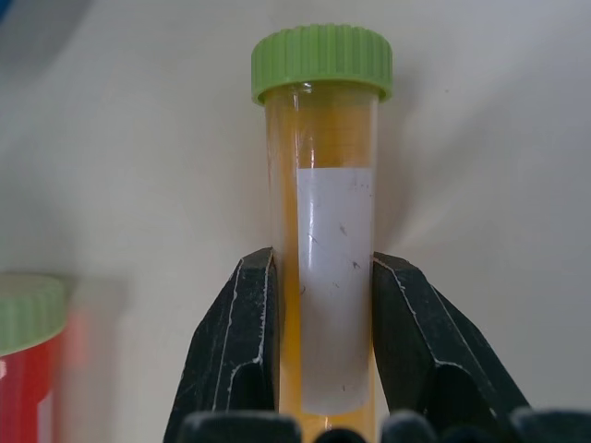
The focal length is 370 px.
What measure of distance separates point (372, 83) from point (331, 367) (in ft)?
0.21

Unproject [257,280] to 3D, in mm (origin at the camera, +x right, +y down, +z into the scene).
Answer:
(-7, 12, 77)

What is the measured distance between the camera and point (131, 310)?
0.12 meters

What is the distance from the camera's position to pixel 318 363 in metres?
0.09

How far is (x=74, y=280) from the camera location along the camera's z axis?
0.12 meters

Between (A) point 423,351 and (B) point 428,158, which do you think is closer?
(A) point 423,351

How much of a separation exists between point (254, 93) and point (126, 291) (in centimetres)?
7.7

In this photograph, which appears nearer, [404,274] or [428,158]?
[404,274]

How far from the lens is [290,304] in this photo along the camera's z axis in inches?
3.41

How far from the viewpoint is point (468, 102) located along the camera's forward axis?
10.4 cm

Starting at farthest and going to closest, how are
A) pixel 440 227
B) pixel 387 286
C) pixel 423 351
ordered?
pixel 440 227, pixel 387 286, pixel 423 351

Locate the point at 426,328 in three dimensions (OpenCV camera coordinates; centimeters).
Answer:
(2.4, 1.9, 6.4)

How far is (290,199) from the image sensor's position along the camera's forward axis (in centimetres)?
8.5

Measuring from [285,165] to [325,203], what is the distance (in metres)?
0.01

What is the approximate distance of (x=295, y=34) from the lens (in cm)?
7.6

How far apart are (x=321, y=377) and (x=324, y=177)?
0.05 meters

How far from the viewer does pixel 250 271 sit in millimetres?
80

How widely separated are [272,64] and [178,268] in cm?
7.0

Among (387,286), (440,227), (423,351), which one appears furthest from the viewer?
(440,227)

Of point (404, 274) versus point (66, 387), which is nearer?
point (404, 274)

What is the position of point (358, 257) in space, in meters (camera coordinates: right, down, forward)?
(0.015, 0.008, 0.085)

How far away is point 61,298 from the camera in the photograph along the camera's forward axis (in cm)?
11.1

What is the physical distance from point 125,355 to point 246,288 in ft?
0.23
